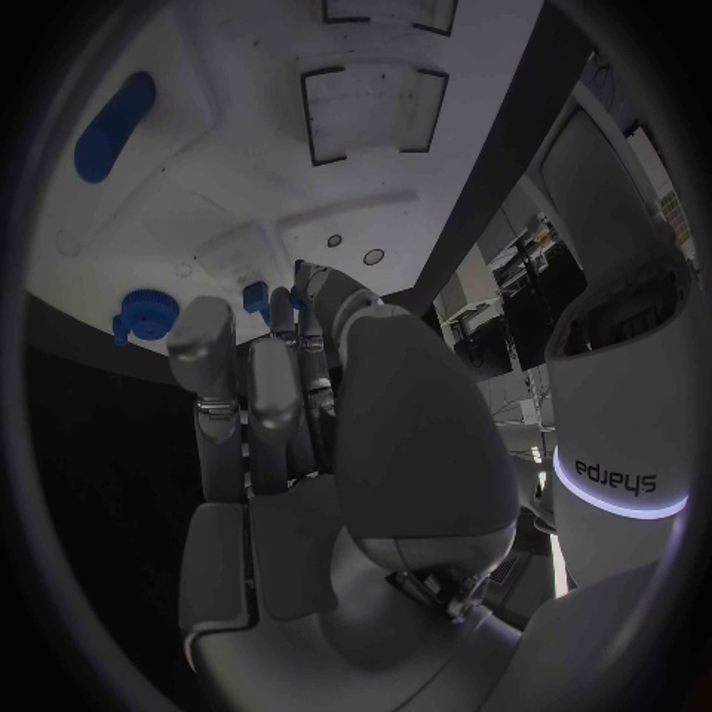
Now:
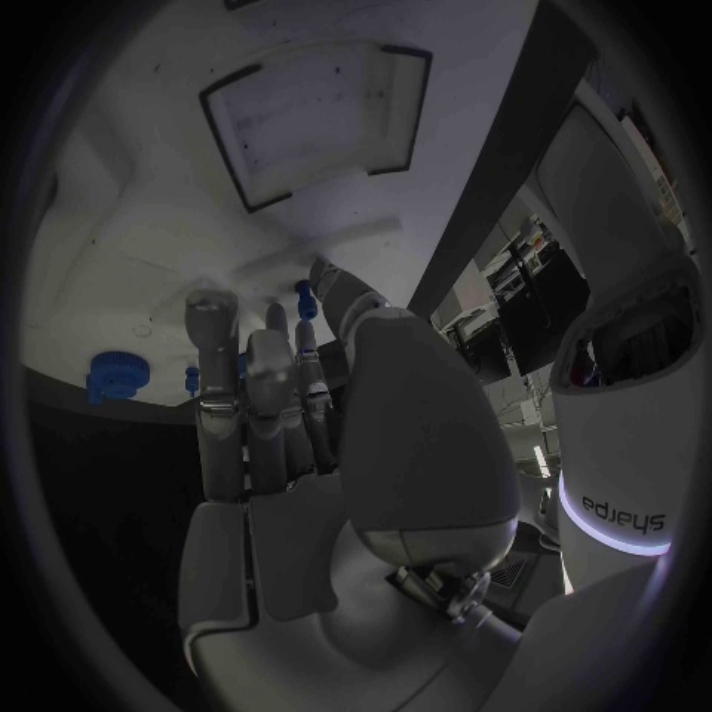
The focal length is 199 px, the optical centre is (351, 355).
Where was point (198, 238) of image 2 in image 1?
[258, 183]
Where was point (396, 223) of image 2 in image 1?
[414, 196]
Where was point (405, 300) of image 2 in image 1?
[416, 273]
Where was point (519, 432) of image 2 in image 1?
[518, 431]
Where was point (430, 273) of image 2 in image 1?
[440, 248]
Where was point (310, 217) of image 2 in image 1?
[349, 181]
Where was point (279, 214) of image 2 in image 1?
[326, 175]
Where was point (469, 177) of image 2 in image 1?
[475, 164]
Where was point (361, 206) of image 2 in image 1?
[388, 178]
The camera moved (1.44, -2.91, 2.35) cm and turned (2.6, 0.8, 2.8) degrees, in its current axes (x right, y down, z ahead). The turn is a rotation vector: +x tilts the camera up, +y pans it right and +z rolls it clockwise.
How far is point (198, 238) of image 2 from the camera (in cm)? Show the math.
Match in image 1: (258, 183)
Lens distortion: too large to triangulate
Estimated depth: about 7.4 cm
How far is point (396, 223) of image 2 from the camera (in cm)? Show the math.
Match in image 1: (414, 196)
Lens distortion: too large to triangulate
Estimated depth: about 11.9 cm
